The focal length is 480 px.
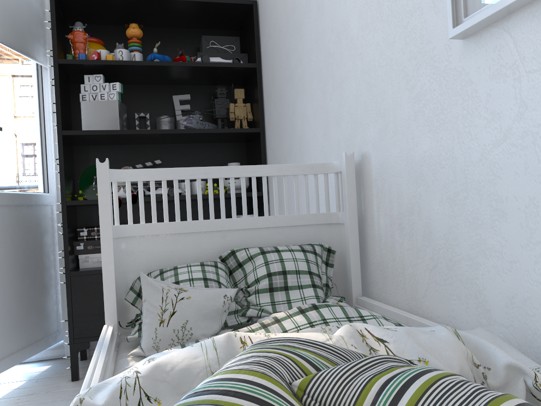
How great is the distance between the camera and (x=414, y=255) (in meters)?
1.08

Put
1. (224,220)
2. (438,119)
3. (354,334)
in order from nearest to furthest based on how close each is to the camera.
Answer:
1. (354,334)
2. (438,119)
3. (224,220)

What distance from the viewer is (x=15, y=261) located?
2.15 m

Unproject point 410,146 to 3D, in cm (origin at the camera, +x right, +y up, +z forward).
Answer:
(31, 13, 108)

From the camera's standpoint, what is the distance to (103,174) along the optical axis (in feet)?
3.74

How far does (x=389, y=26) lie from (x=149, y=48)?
1672mm

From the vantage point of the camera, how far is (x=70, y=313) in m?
2.05

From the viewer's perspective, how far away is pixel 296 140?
1.85 m

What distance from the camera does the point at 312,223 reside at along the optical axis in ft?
4.57

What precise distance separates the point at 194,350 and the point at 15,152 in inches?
77.4

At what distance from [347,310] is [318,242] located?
19.6 inches

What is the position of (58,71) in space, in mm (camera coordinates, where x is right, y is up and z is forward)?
(-906, 562, 2067)

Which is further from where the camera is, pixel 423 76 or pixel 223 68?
pixel 223 68

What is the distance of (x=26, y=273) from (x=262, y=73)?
1440mm

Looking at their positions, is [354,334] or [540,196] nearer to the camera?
[354,334]

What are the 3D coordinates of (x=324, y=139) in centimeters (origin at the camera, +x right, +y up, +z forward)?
(18, 21, 157)

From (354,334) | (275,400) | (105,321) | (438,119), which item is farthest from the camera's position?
(105,321)

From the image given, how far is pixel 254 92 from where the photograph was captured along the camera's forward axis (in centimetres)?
237

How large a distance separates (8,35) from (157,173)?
142 cm

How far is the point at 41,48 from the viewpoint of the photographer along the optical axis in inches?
96.3

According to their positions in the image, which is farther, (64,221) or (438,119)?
(64,221)

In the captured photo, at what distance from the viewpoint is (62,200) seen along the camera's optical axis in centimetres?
206

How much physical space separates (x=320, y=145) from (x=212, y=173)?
45cm
